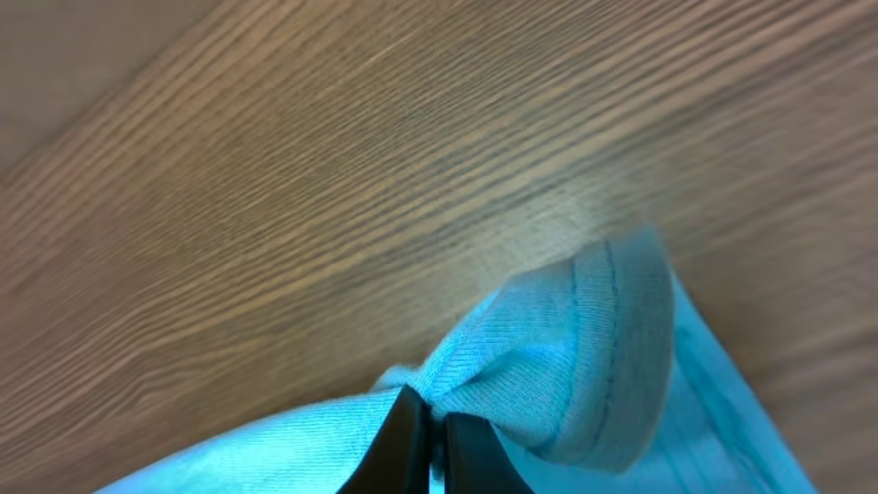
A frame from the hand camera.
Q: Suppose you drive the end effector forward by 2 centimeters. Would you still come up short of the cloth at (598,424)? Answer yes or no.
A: yes
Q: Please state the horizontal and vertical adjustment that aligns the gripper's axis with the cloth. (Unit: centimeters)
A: 5.2 to the right, 3.9 down
